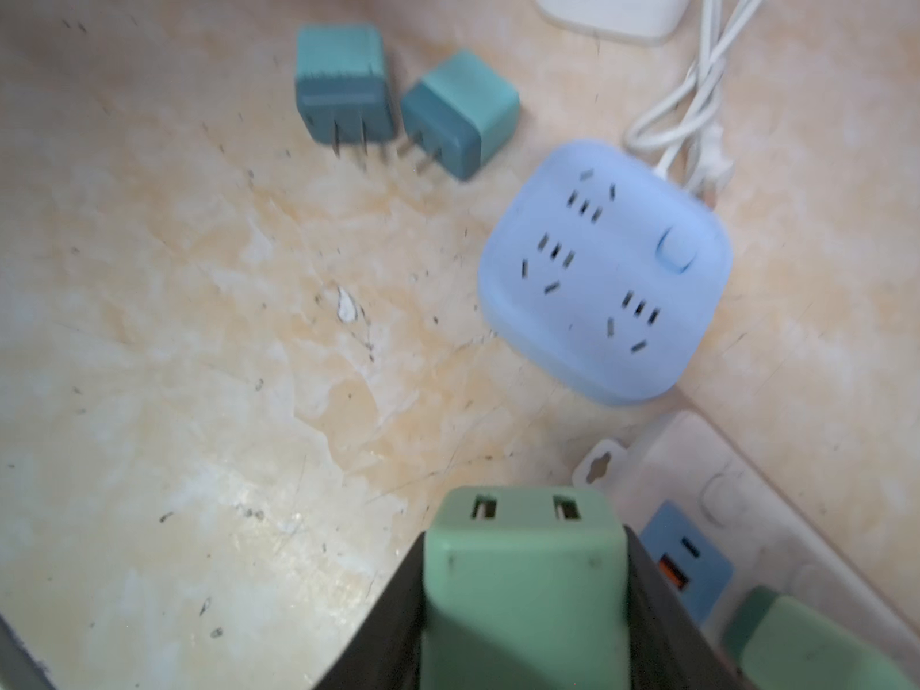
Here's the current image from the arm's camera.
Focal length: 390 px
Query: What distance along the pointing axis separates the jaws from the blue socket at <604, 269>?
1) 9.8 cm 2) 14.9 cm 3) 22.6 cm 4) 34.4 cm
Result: 1) 9.8 cm
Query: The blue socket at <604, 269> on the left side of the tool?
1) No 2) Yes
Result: 1) No
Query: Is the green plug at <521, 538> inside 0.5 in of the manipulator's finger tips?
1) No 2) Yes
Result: 1) No
